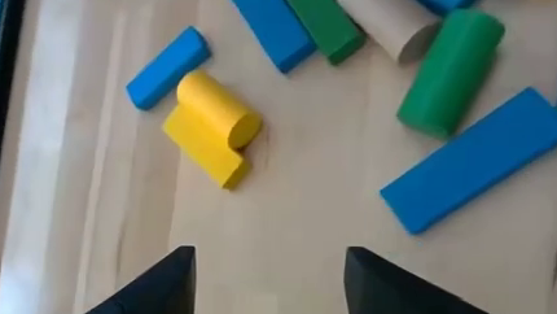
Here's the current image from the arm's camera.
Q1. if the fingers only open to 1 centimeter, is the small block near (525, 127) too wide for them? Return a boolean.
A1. true

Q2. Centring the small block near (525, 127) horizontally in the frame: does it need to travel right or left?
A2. left

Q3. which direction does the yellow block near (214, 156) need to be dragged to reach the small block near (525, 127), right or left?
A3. right

